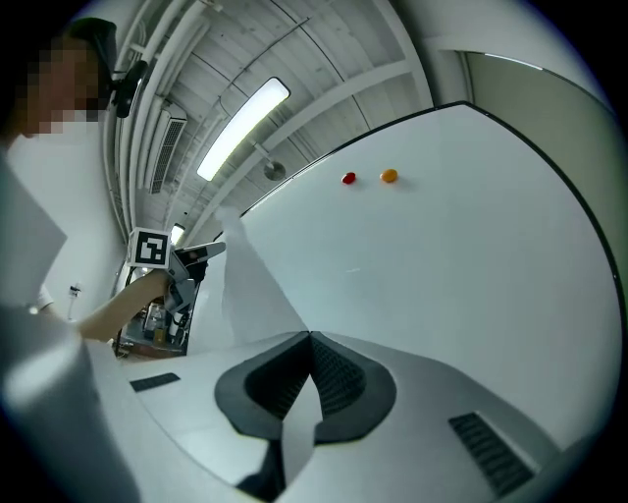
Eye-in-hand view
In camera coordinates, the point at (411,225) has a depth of 18.3 centimeters.
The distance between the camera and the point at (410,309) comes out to 14.4 centimeters.
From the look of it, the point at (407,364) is 12.4 centimeters from the camera.
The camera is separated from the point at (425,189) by 18.7 centimeters.
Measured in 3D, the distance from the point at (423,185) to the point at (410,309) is 18.9 centimeters.
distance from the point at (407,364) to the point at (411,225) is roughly 17.6 centimeters
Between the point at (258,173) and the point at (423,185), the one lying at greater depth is the point at (258,173).
